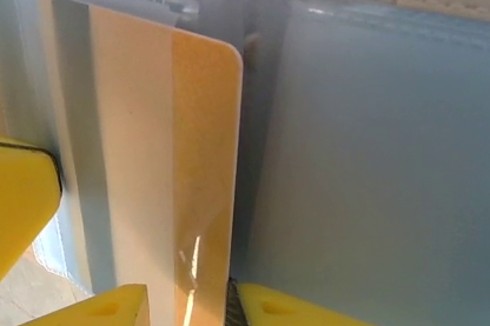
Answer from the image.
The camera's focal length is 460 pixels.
Query: Project the fingertip-to-orange-tan credit card located at [163, 132] vector onto the approach axis: how long is it (cm)? Reply in plain English.
Result: I'd say 1.2 cm.
Query: From the wrist cam's point of view, where is the orange-tan credit card located at [163, 132] relative to the gripper's aim, horizontally and vertically (cm)? Reply in plain English.
Result: Correction is 0.5 cm left and 3.3 cm up.
Query: Gripper-to-card holder located at [401, 155] alignment offset, please. I need it in cm. Reply in plain English.
Result: Jog 3.2 cm right and 3.8 cm up.
